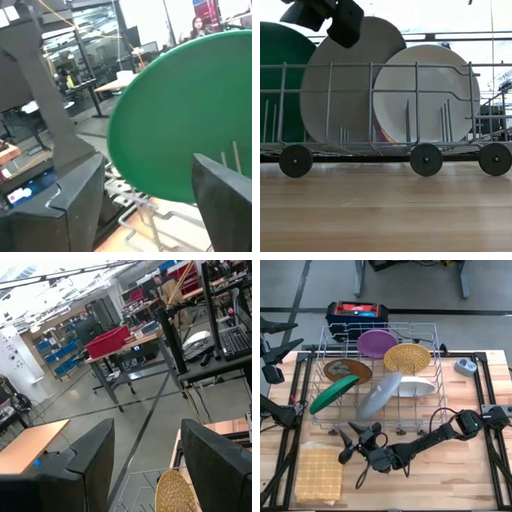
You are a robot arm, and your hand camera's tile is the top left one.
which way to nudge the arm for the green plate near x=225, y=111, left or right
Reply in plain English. From what I can see, right.
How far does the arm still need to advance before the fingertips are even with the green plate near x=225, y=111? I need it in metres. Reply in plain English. Estimated 0.146 m.
